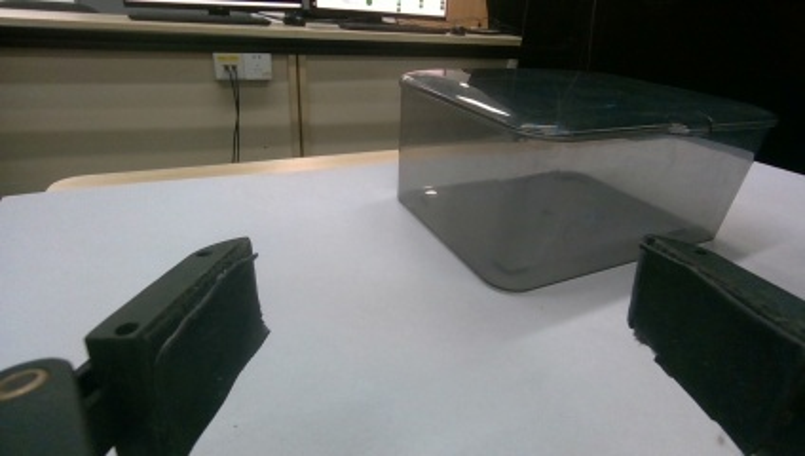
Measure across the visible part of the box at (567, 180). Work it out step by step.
Real span ≈ 25.5 cm
Endpoints: (400, 176), (740, 186)
Span in the image = √((740 − 400)² + (186 − 176)²) = 340 px
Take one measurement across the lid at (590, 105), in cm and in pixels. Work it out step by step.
Real span ≈ 23.3 cm
Endpoints: (438, 97), (774, 116)
Span in the image = √((774 − 438)² + (116 − 97)²) = 337 px
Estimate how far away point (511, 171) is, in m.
0.22
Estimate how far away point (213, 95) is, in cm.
129.7
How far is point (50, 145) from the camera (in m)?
1.17
